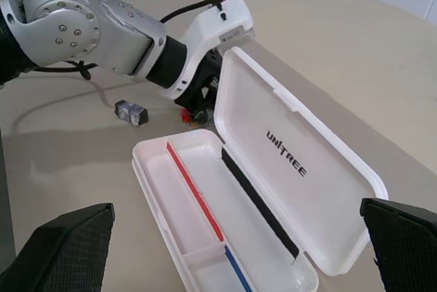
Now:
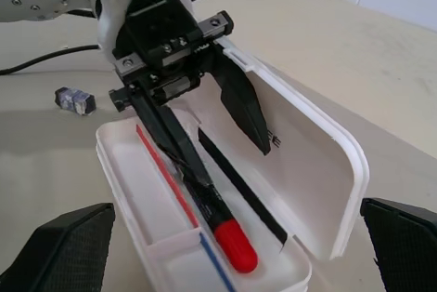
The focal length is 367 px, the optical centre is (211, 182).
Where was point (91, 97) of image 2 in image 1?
[144, 110]
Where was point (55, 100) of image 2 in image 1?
[114, 111]
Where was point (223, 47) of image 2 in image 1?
moved
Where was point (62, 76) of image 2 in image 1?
[123, 86]
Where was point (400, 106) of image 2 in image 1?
out of view
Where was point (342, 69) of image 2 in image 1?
[389, 94]
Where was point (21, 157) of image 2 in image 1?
[81, 160]
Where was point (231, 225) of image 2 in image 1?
moved
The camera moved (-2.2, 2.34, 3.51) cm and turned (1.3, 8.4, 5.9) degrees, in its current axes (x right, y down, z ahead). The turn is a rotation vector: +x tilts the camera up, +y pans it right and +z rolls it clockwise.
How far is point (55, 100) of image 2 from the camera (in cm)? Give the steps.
Same point in image 1: (114, 111)
Lens distortion: small
Corrected for the turn = (114, 111) rotated by (-1.3, -8.4, -5.9) degrees = (47, 130)
Parallax in y = 130 - 100 = 30 px
Pixels from centre = 130 - 182 = -52 px
Depth = (focal length * move down - pixels from centre * move ahead) / parallax = (367 * 2.34 - (-52) * 3.51) / 30 = (858.78 - (-182.52)) / 30 = 1041.3 / 30 = 34.7 cm
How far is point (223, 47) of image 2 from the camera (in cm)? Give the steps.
Same point in image 1: it moved, so can't triangulate
Depth by eye ≈ 23.5 cm
